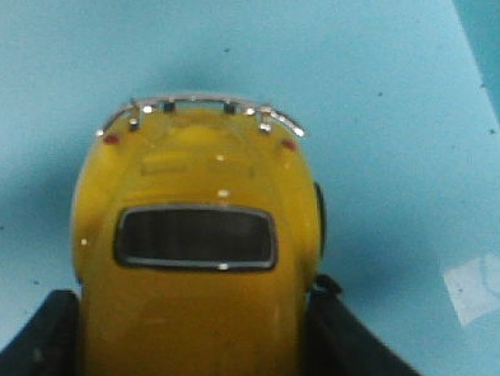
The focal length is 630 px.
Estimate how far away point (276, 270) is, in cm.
10.0
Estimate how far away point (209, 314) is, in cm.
9.5
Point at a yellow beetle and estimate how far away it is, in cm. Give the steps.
Location: (199, 216)
Edge pixels: (81, 308), (303, 309)
Size in pixels = √((303 − 81)² + (309 − 308)²) = 222 px
Actual size ≈ 3.6 cm
Depth = focal length × actual size ÷ size in pixels = 630 × 3.6 ÷ 222 = 10.2 cm
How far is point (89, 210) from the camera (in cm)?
11.2
